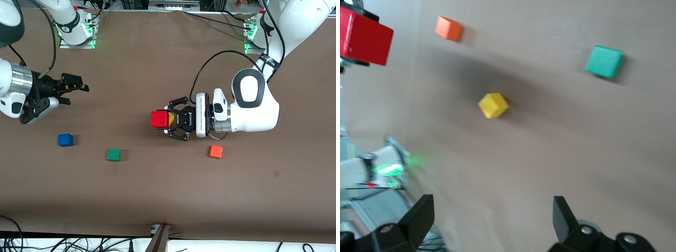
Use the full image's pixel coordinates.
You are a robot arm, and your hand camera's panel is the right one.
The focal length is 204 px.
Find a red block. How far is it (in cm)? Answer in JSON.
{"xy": [364, 36], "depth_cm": 25.5}
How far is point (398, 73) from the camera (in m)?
0.85
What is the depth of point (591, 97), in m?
0.44
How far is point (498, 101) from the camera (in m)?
0.54
